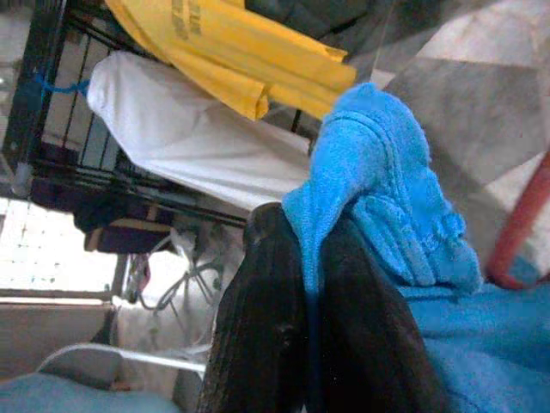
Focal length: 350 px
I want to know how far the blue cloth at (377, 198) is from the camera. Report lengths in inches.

3.8 in

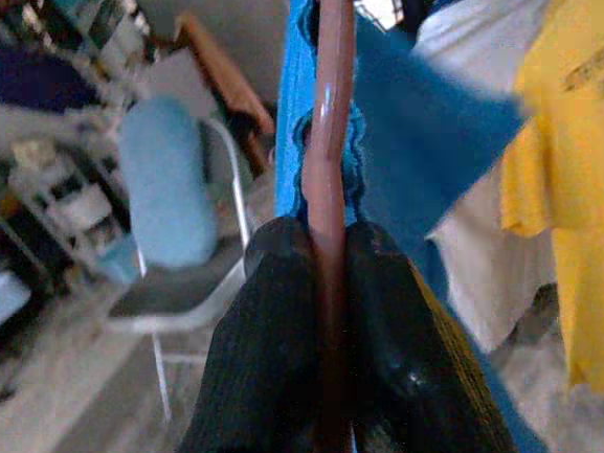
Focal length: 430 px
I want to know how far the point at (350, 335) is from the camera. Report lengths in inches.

2.8 in

